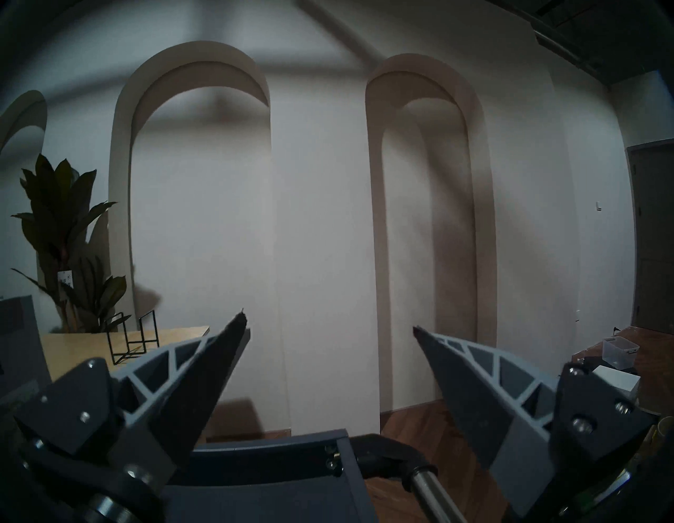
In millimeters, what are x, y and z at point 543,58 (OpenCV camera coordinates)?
(1747, -1672, 1590)

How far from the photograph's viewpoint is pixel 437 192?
1.582 m

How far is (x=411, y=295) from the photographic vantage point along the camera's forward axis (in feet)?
5.145

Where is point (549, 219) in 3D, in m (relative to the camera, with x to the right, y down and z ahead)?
(1.464, -0.277, 1.548)

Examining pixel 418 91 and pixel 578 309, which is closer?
pixel 418 91

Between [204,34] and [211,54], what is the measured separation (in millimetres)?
116

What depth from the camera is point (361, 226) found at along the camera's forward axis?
1302mm

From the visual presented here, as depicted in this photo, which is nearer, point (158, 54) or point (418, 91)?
point (158, 54)

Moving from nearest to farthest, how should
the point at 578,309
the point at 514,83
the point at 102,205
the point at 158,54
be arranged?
the point at 102,205
the point at 158,54
the point at 514,83
the point at 578,309

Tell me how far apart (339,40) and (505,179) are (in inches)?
50.03

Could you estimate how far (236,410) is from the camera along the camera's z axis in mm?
1386

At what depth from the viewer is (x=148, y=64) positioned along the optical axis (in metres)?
1.082

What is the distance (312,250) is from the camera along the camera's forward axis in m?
1.259

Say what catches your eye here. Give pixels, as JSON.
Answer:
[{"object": "chrome handle", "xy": [426, 486]}]

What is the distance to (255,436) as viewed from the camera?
4.532 ft

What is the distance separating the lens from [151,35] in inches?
41.33

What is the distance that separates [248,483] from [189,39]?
69.75 inches

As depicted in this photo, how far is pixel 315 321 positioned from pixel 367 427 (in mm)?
679
